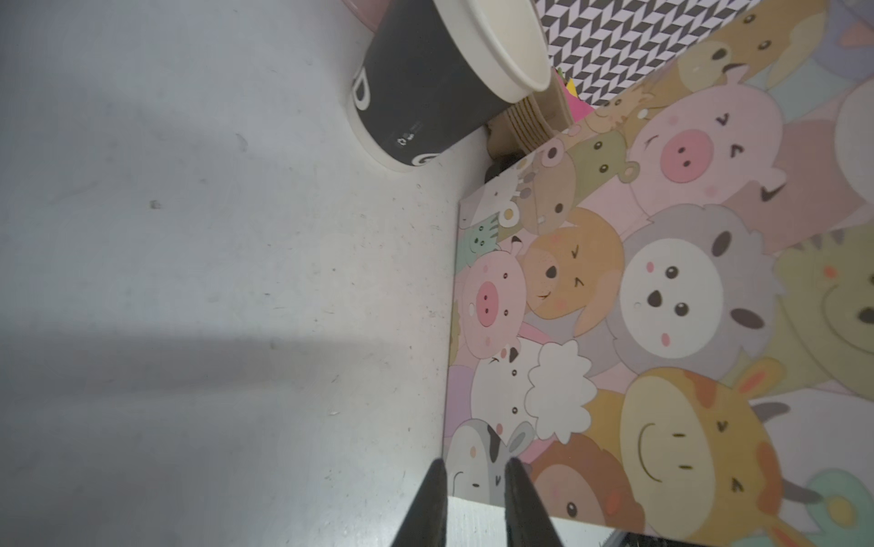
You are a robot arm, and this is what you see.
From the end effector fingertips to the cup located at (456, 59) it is 0.168 m.
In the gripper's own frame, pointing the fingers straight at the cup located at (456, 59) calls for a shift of 0.004 m to the left and 0.119 m up.
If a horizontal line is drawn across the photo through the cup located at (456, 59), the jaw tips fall below it.
